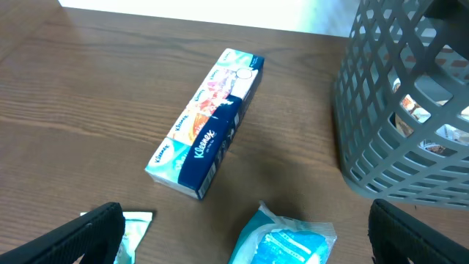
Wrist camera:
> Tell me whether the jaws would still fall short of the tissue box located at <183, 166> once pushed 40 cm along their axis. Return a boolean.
false
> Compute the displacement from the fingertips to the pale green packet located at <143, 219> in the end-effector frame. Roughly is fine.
I'd say 12 cm to the left, 16 cm down and 15 cm forward.
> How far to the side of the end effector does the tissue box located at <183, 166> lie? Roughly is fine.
7 cm to the left, roughly.
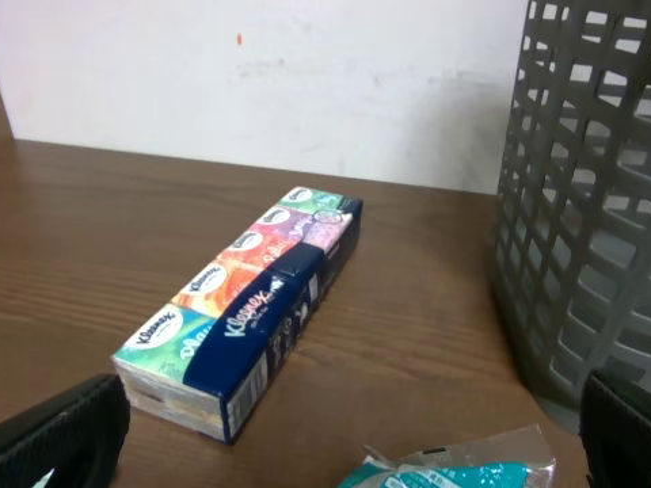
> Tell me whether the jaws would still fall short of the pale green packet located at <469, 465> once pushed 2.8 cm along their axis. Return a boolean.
true
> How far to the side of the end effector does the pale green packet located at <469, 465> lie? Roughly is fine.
6 cm to the right, roughly.
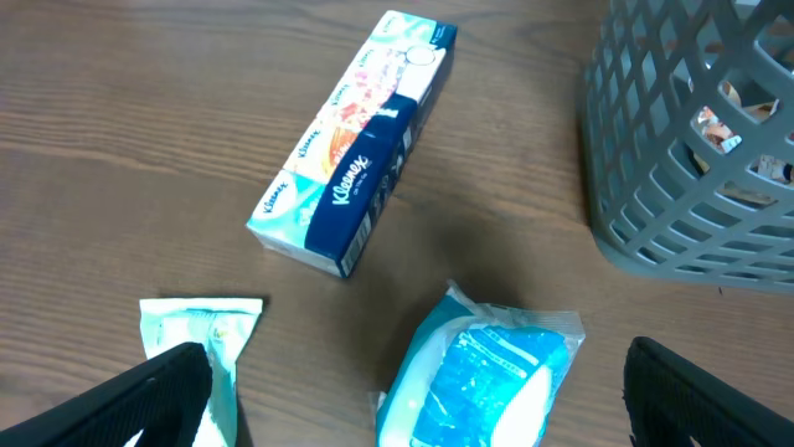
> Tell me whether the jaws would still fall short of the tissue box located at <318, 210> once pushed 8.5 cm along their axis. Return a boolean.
true
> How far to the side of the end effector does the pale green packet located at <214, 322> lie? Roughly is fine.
13 cm to the left, roughly.
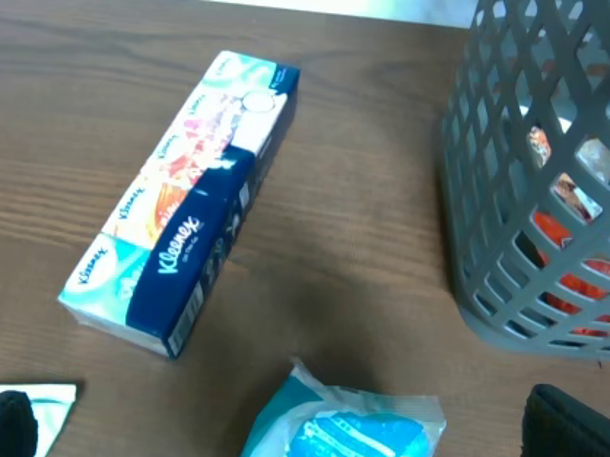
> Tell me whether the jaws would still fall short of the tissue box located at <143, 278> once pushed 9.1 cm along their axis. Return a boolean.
true
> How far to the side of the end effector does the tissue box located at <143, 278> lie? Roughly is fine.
7 cm to the left, roughly.
